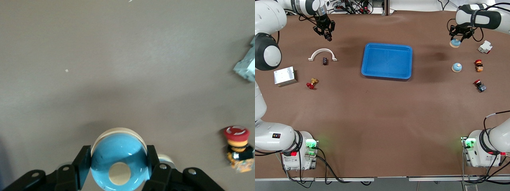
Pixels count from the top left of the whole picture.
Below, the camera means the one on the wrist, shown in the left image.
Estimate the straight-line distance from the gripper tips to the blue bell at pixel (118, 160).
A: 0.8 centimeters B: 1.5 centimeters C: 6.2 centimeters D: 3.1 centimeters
D
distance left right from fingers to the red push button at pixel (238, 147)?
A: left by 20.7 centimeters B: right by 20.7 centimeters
B
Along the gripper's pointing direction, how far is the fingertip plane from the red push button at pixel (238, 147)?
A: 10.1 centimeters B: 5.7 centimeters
A
